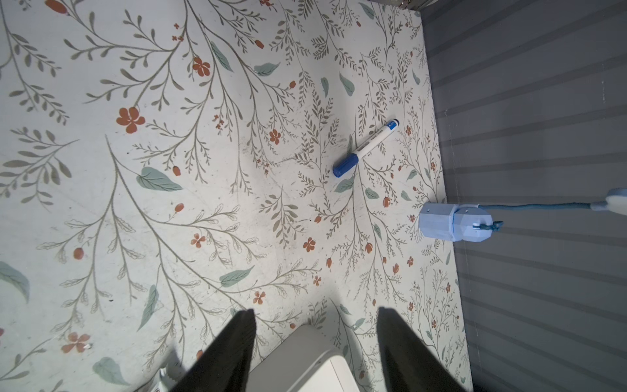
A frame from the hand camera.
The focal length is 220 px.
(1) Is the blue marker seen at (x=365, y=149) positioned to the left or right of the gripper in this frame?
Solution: right
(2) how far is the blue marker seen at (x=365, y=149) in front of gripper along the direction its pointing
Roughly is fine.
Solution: 23 cm
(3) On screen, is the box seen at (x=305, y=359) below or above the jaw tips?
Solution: below
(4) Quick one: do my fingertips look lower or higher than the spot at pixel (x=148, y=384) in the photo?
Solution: higher
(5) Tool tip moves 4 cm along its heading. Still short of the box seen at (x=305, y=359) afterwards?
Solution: yes
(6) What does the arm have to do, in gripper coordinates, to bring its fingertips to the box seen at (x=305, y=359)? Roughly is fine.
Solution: left: 1 cm; down: 15 cm; forward: 7 cm
